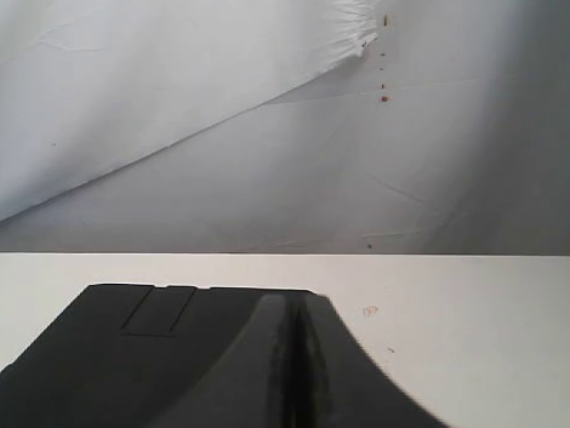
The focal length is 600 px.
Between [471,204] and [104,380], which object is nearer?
[104,380]

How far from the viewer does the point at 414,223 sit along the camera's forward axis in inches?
38.93

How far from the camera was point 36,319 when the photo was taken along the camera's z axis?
0.589 meters

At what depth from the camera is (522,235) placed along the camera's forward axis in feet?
3.239

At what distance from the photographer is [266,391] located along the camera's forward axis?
0.080 metres

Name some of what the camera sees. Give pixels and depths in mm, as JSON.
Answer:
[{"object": "case", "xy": [104, 360], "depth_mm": 424}]

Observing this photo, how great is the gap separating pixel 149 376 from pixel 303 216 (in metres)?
0.608

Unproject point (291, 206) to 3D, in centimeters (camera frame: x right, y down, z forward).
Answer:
(1.1, -1.2, 98.6)

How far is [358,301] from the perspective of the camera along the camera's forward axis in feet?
2.005

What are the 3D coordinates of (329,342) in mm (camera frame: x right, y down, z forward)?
(7, 20, 96)

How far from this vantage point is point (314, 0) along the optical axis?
86.1 cm

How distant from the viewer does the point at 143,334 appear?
45.8 centimetres

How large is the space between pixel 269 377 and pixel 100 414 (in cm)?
32.2

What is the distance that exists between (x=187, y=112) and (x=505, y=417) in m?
0.652

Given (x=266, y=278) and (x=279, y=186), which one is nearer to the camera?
(x=266, y=278)

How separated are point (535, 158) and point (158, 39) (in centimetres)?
60.8

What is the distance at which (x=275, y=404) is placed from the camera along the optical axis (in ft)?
0.255

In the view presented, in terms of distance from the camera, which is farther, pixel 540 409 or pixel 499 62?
pixel 499 62
